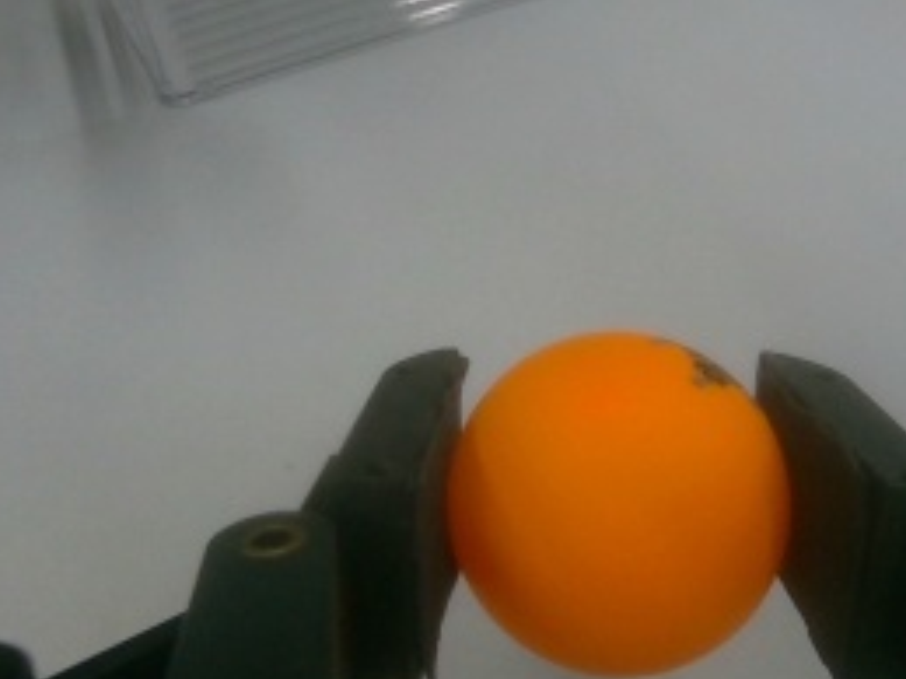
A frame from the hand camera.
Prompt: Does a 0.05 m opening suffice to grasp the orange ball near (617, 495) across its width?
Response: Yes.

